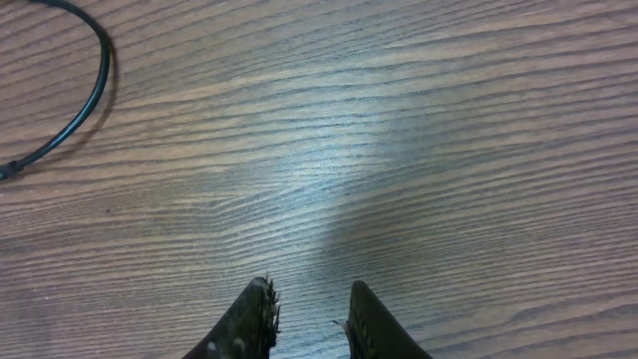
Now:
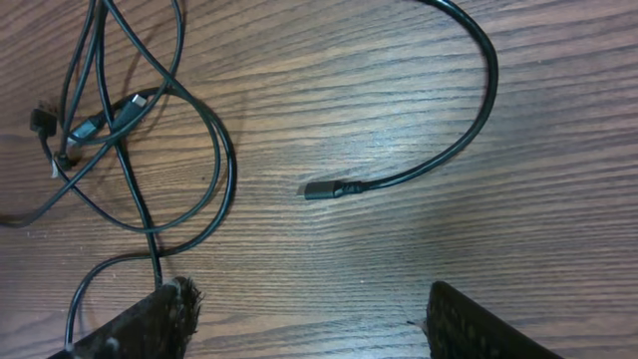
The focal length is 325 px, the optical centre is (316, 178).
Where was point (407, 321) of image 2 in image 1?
[322, 338]
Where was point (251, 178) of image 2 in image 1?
[161, 207]
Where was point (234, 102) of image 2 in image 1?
[140, 130]
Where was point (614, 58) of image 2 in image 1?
[473, 90]
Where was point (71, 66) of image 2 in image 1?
out of view
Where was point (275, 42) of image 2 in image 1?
[180, 71]
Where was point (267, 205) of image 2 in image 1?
[178, 235]
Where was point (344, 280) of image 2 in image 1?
hidden
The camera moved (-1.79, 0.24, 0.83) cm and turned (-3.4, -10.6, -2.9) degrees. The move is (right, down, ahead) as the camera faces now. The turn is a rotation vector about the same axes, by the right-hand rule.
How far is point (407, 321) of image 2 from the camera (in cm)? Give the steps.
In image 1: (322, 338)
Lens distortion: small
Without the rotation = (322, 338) rotated by (3.4, 10.6, 2.9) degrees = (374, 319)
Parallax in x = 374 − 407 = -33 px
Pixels from centre = 374 − 316 = 58 px
Depth = (focal length × move right − pixels from centre × move ahead) / parallax = (325 × (-1.79) − 58 × 0.83) / (-33) = (-581.75 − 48.14) / (-33) = -629.89 / (-33) = 19.1 cm
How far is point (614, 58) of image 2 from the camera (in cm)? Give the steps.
In image 1: (473, 90)
Lens distortion: small
Without the rotation = (473, 90) rotated by (3.4, 10.6, 2.9) degrees = (565, 68)
Parallax in x = 565 − 614 = -49 px
Pixels from centre = 565 − 316 = 249 px
Depth = (focal length × move right − pixels from centre × move ahead) / parallax = (325 × (-1.79) − 249 × 0.83) / (-49) = (-581.75 − 206.67) / (-49) = -788.42 / (-49) = 16.1 cm
